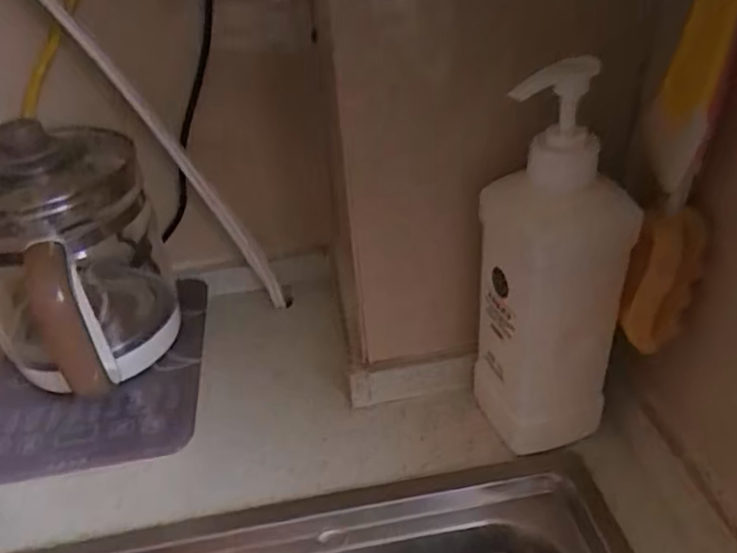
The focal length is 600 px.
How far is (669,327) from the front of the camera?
0.38 m

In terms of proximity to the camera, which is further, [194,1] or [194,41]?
[194,41]

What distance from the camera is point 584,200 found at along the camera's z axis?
1.145 ft

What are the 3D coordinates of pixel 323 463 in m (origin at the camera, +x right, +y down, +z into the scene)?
(-0.036, 0.149, 0.475)

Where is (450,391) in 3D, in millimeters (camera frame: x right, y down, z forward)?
(70, 99, 512)

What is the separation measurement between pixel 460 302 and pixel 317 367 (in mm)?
179

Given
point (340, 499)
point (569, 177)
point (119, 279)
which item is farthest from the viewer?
point (119, 279)

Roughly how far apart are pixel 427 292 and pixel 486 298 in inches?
8.19

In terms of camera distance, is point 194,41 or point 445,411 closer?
point 445,411

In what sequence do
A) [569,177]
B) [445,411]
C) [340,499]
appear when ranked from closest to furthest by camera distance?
[569,177] < [340,499] < [445,411]

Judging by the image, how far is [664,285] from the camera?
0.37m

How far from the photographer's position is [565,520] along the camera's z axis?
1.415 ft

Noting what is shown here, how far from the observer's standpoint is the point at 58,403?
1.624 feet

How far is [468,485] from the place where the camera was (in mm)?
442

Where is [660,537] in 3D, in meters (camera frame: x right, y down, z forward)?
(0.195, 0.174, 0.399)

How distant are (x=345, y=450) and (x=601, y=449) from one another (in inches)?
7.81

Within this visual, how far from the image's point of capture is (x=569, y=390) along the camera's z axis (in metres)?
0.43

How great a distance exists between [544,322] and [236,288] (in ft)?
1.19

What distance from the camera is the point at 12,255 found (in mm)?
418

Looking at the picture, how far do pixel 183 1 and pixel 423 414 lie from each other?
475 millimetres

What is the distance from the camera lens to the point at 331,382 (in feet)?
1.79

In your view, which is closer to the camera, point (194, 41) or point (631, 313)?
point (631, 313)

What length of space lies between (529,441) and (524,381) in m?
0.06
